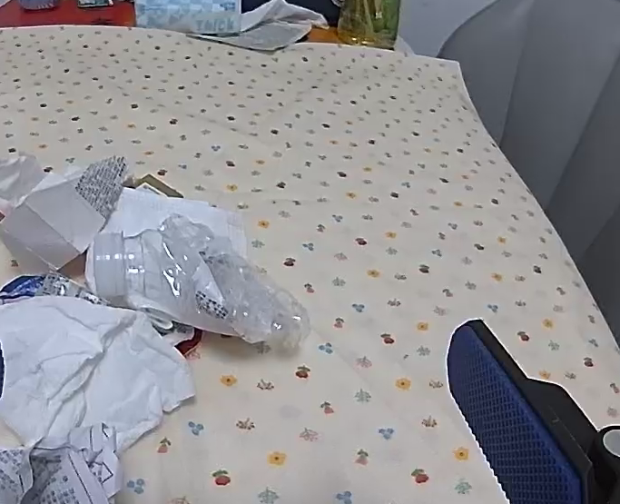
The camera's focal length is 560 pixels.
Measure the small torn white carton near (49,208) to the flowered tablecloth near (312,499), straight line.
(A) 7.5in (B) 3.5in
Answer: A
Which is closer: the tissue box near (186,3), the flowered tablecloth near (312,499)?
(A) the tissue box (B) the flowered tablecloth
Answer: B
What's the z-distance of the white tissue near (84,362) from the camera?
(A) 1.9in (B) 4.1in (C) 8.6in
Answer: C
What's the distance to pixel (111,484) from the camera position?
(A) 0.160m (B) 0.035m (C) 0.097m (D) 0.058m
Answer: A
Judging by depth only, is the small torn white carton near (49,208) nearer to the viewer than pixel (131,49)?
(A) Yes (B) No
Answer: A
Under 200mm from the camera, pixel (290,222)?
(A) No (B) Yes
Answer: A
